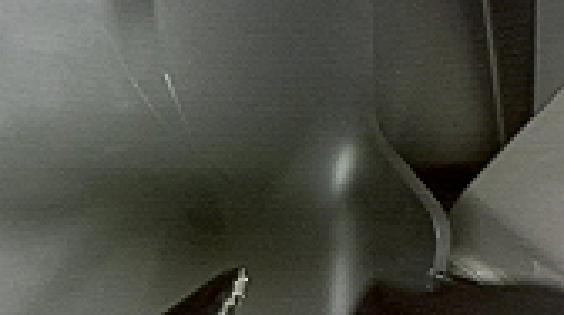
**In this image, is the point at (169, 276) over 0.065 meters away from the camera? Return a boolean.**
True

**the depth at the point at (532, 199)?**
That's 12.9 centimeters.

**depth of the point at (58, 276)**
11.1 centimeters, roughly.

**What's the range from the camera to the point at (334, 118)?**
That's 16.5 centimeters.

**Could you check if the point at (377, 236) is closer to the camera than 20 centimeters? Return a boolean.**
True

